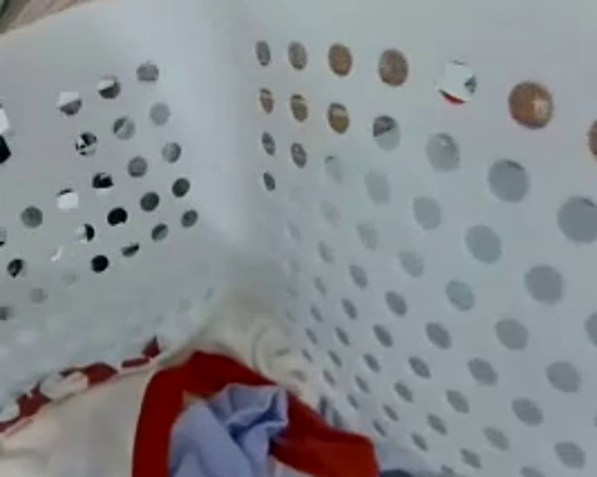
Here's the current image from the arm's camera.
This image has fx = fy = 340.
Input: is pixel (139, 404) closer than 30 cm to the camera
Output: Yes.
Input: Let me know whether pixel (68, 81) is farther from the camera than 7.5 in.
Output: No.
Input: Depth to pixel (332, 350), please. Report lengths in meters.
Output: 0.149 m.
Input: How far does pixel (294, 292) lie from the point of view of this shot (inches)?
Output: 6.1 in.
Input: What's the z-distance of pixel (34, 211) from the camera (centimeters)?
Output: 9.8 cm.
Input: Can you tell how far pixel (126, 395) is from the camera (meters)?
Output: 0.135 m.
